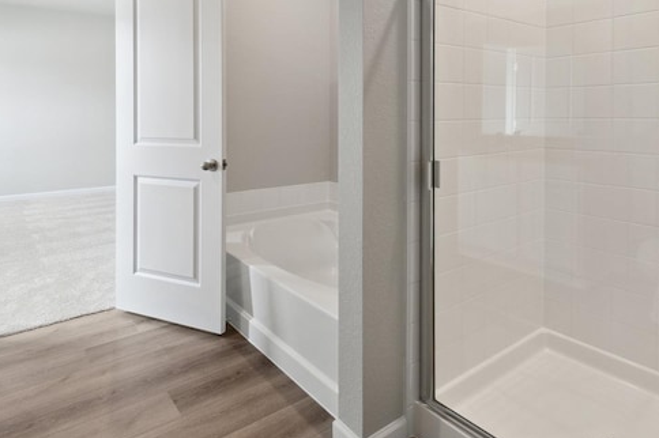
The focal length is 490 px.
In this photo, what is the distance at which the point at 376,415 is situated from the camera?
5.52ft

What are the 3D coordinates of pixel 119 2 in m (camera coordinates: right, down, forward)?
(-1.21, -1.24, 2.72)

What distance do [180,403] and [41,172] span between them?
6475mm

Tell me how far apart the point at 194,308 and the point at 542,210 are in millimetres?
1852

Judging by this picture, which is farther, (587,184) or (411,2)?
(587,184)

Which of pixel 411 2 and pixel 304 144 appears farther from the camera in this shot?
pixel 304 144

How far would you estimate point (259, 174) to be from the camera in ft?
10.9

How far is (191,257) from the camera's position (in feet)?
8.84

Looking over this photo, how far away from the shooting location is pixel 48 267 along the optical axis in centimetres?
376

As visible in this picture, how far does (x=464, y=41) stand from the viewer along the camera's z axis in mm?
1767

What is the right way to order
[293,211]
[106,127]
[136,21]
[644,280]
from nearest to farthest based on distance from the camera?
[644,280]
[136,21]
[293,211]
[106,127]

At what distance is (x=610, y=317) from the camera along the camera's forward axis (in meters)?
2.09

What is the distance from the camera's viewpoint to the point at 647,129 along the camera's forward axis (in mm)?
1907

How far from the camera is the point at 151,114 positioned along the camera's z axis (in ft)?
8.94

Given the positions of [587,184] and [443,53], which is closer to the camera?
[443,53]

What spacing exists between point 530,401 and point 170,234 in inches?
77.1

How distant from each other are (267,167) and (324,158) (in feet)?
1.64

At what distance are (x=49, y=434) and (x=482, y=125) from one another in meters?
1.99

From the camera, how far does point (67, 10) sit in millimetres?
6918

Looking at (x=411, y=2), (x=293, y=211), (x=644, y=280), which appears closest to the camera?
(x=411, y=2)

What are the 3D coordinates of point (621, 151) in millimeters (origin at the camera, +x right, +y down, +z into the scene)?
(1182, -275, 1990)

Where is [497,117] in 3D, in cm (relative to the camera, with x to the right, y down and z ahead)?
(67, -41, 196)

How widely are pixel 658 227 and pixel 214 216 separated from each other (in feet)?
6.57
